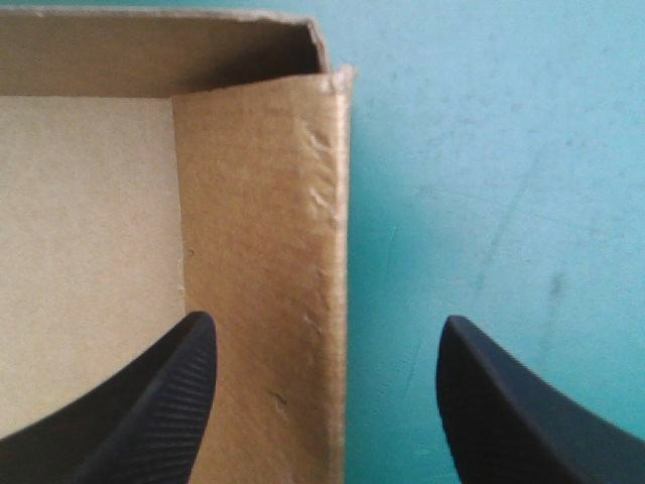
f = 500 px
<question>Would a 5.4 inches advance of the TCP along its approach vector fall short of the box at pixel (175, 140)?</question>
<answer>no</answer>
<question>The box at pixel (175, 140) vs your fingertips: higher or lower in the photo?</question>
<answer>higher</answer>
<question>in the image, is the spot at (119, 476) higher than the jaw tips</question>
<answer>no</answer>
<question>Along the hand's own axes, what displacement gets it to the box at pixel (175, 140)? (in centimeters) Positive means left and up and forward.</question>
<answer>(6, 3, 10)</answer>
